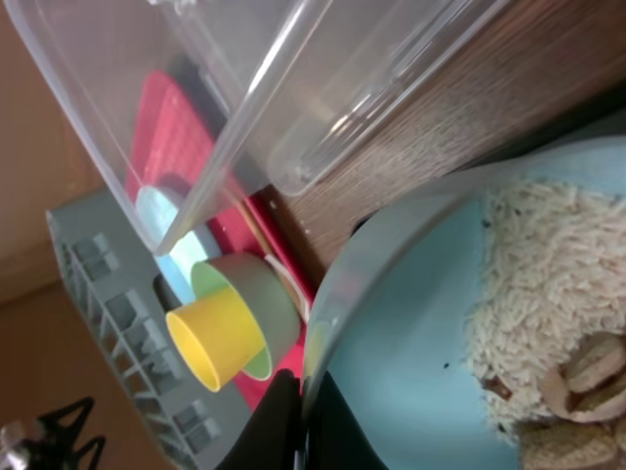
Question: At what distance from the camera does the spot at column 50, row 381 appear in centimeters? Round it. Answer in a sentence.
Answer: Along the camera's viewing axis, the spot at column 50, row 381 is 104 centimeters out.

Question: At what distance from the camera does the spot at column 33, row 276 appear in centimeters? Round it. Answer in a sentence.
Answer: Along the camera's viewing axis, the spot at column 33, row 276 is 105 centimeters out.

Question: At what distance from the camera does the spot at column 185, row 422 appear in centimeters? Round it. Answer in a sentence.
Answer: Along the camera's viewing axis, the spot at column 185, row 422 is 60 centimeters out.

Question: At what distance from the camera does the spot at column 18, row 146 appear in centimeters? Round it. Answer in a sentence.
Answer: Along the camera's viewing axis, the spot at column 18, row 146 is 71 centimeters out.

